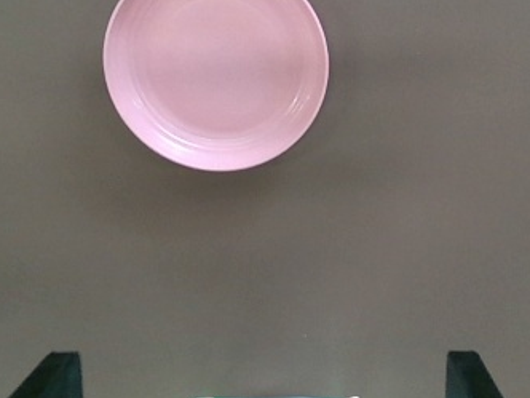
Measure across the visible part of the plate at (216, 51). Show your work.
Real span ≈ 19.9 cm
Opposite edges: (104, 61), (328, 61)
Span in pixels = 328 − 104 = 224 px
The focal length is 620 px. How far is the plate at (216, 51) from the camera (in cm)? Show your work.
Depth = focal length × real span ÷ span in pixels = 620 × 19.9 ÷ 224 = 55.1 cm
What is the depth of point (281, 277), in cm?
65.2
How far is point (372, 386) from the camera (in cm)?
70.4
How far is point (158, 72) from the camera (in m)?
0.573
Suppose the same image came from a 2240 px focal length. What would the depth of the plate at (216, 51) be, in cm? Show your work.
Depth = focal length × real span ÷ span in pixels = 2240 × 19.9 ÷ 224 = 199.0 cm
